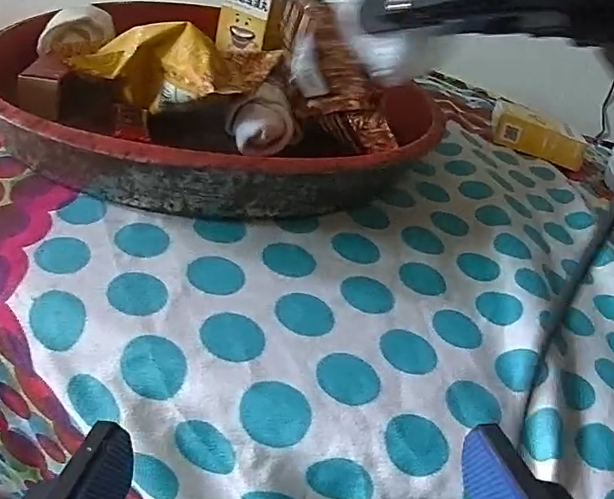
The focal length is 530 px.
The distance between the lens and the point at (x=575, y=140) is 42.8 cm.
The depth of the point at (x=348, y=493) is 17.4 cm.
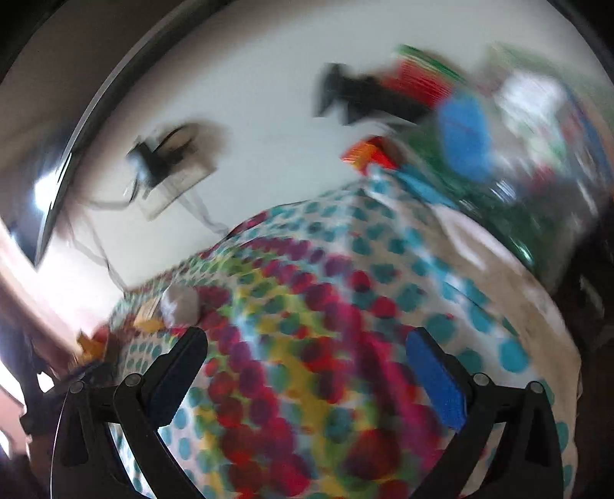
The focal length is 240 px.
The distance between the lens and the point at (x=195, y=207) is 37.2 cm.
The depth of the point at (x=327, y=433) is 12.4 cm.
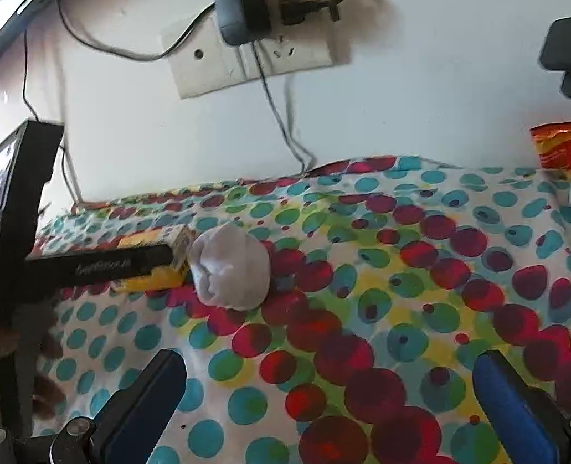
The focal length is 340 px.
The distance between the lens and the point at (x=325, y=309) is 22.0 cm.
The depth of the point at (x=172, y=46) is 30.2 cm.
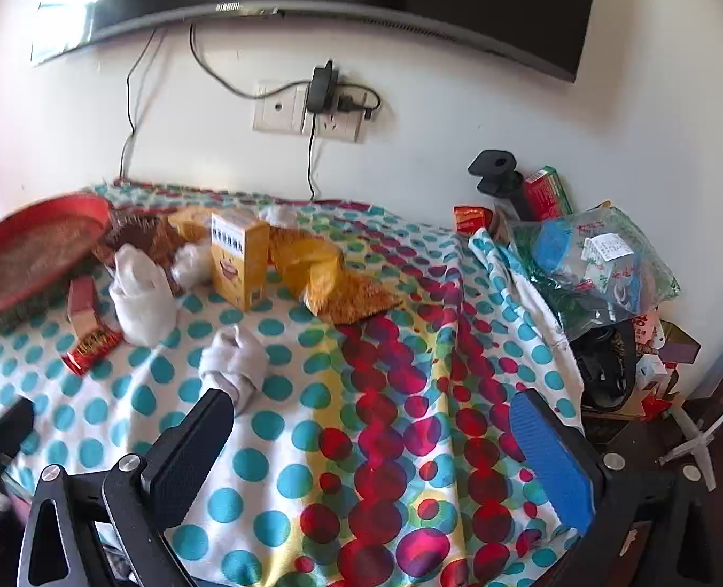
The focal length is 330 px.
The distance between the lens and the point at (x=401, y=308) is 34.5 cm.
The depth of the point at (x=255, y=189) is 53.6 cm.
